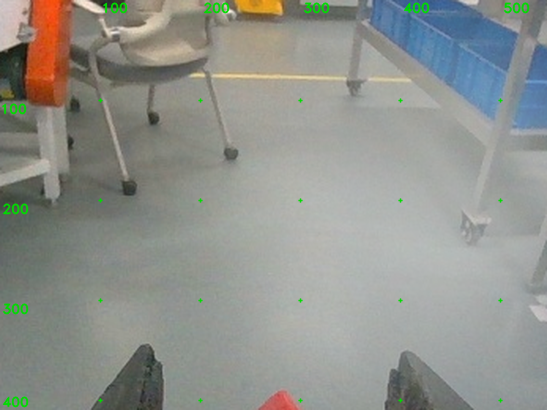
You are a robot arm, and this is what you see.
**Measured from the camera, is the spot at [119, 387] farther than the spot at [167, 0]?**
nope

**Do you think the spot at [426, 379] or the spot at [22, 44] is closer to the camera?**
The spot at [426, 379] is nearer.

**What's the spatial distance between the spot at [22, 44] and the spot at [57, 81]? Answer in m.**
The distance is about 0.14 m.

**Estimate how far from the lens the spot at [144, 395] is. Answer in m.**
Maybe 0.08 m.

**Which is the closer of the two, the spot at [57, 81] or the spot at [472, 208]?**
It's the spot at [57, 81].

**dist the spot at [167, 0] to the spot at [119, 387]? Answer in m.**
About 2.12 m apart.

